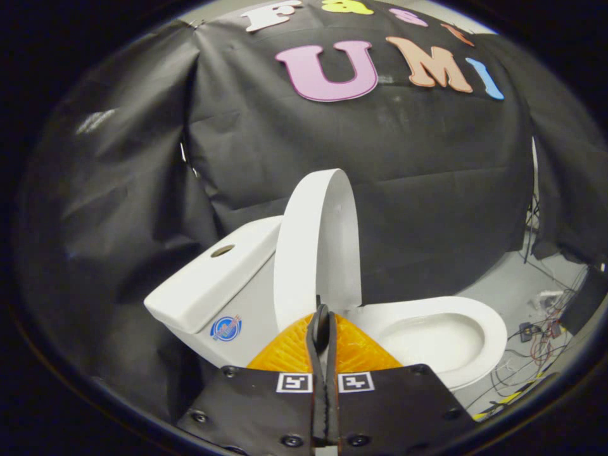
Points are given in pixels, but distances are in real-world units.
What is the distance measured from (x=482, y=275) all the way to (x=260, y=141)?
4.102 feet

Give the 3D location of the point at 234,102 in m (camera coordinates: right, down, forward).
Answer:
(-0.248, -0.483, 0.547)

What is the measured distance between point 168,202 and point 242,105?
1.390ft

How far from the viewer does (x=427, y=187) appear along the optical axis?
1.950 feet

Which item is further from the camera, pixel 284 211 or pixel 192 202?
pixel 284 211

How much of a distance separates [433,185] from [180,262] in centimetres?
78.6

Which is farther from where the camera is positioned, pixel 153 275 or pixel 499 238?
pixel 499 238

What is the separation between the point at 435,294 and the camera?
764mm

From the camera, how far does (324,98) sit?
0.527 metres

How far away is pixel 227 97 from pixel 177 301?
2.310ft

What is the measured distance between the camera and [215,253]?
13.22 inches

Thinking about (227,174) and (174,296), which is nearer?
(174,296)

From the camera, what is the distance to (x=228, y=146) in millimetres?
593

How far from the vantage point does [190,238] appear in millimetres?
486

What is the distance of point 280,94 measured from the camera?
1.754ft

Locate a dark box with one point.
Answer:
(586, 297)

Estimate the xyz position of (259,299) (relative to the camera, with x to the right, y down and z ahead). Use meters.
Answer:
(-0.069, 0.121, 0.288)

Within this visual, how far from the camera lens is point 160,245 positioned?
1.250 ft
